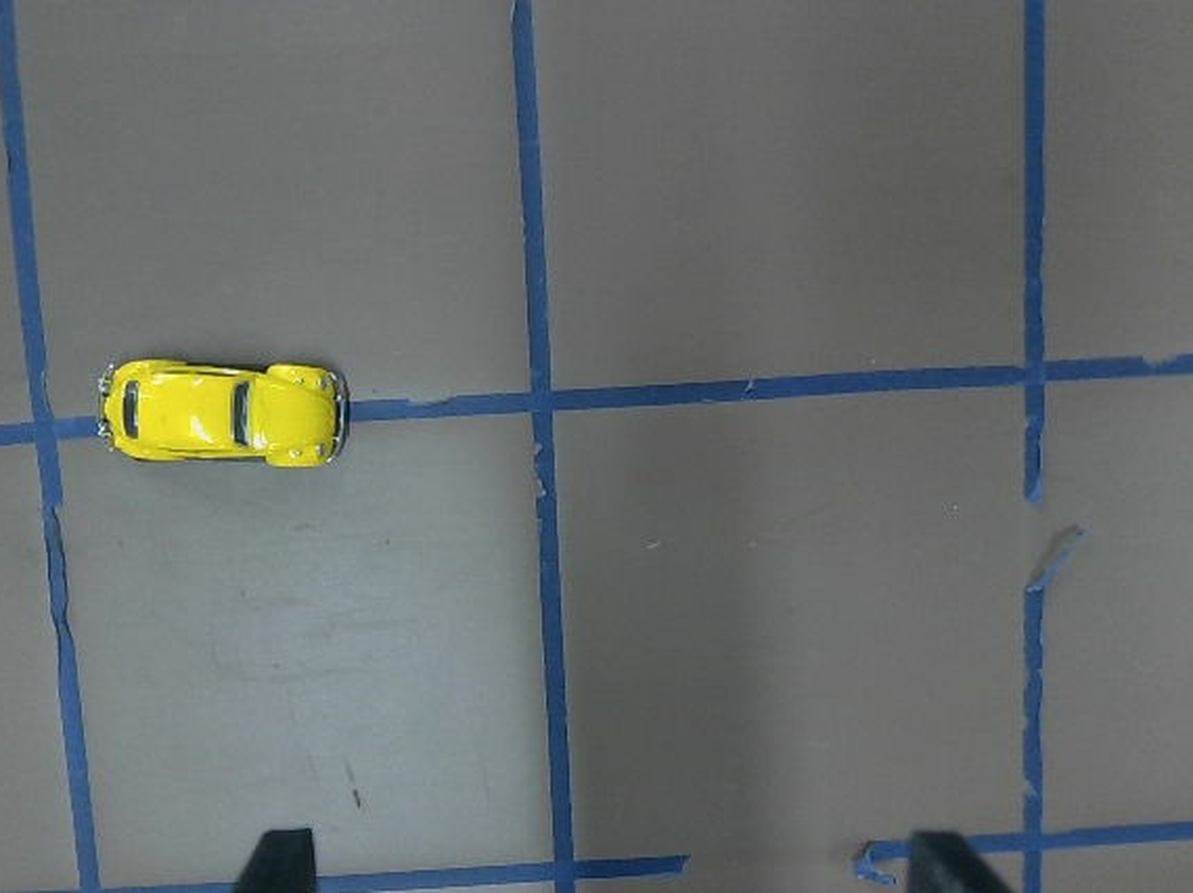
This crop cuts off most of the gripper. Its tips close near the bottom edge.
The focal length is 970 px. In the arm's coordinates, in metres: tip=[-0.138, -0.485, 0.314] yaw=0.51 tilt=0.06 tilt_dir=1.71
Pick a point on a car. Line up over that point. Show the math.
Car: pixel (224, 410)
Going straight down, the gripper lands at: (545, 585)
Error right in the image ≈ -0.143 m
Error up in the image ≈ 0.088 m
Image right, in the arm's axes = (cos(yaw), sin(yaw)) = (cos(0.51), sin(0.51)) = (0.873, 0.488)
Image up, in the arm's axes = (-sin(yaw), cos(yaw)) = (-0.488, 0.873)
Move = error right × image right + error up × image up = -0.143 × (0.873, 0.488) + 0.088 × (-0.488, 0.873) = (-0.168, 0.007) m
New position = tip + move = (-0.138, -0.485) + (-0.168, 0.007) = (-0.306, -0.478) m
Length of the move = √((-0.168)² + 0.007²) = 0.168 m
Already lined up (within 0.02 m)? 0.168 ≥ 0.02, so no
